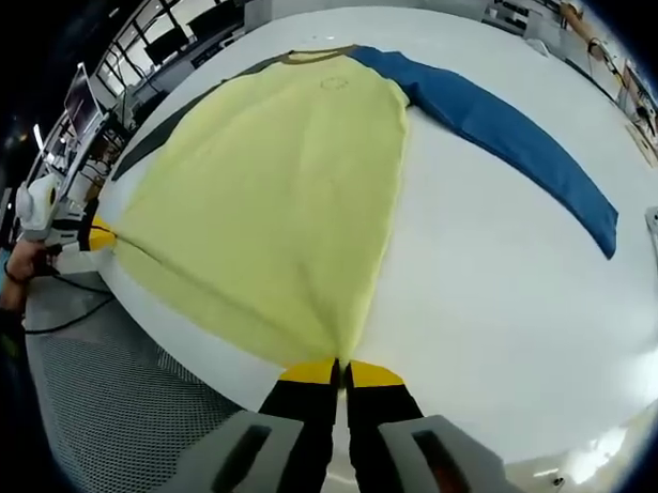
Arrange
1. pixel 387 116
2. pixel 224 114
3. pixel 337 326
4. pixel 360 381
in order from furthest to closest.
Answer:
1. pixel 224 114
2. pixel 387 116
3. pixel 337 326
4. pixel 360 381

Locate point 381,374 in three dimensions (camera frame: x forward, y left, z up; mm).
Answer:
(86, -23, -57)

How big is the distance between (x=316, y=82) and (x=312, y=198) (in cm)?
18.1

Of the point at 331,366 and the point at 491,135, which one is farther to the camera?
the point at 491,135

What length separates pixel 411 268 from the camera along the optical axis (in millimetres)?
130

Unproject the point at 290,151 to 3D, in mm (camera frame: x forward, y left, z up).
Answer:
(186, 34, 85)

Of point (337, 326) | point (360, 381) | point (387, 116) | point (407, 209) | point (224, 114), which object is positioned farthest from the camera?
point (224, 114)

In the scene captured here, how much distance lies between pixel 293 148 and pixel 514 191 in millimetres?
192

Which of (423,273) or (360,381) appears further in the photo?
(423,273)

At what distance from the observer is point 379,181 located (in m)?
0.16

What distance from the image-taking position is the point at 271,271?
0.15m

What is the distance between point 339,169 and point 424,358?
14.4cm

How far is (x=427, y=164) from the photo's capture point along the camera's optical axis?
156 millimetres

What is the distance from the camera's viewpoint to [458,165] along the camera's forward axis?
0.493ft

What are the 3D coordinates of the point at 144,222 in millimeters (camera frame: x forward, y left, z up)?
(203, 221, 31)

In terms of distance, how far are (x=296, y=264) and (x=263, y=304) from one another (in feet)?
0.11

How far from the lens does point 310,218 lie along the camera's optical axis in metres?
0.16

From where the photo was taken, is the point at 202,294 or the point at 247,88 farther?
the point at 247,88

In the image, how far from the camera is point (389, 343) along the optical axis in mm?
117

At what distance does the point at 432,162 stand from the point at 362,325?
13.3 cm

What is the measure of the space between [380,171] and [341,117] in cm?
8.0

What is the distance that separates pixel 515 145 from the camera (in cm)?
14.5

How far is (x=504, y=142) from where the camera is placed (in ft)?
0.48
